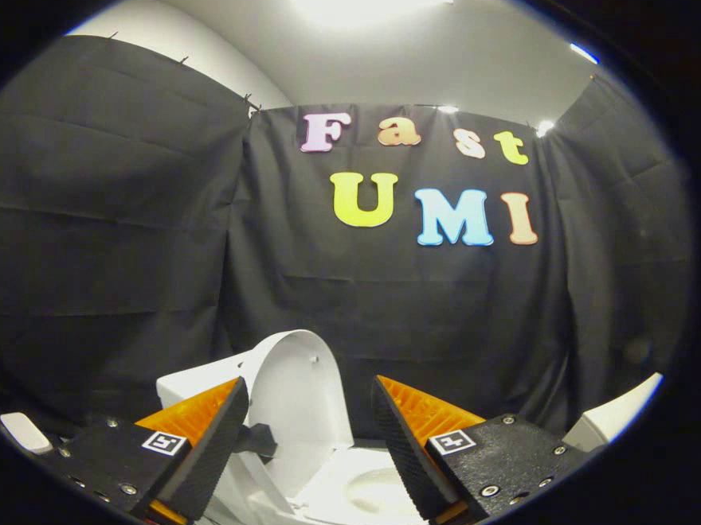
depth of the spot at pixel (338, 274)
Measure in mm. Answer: 1099
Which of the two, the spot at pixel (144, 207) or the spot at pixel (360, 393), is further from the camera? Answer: spot at pixel (360, 393)
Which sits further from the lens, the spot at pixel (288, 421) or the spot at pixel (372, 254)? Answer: spot at pixel (372, 254)
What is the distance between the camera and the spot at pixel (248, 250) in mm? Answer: 1123
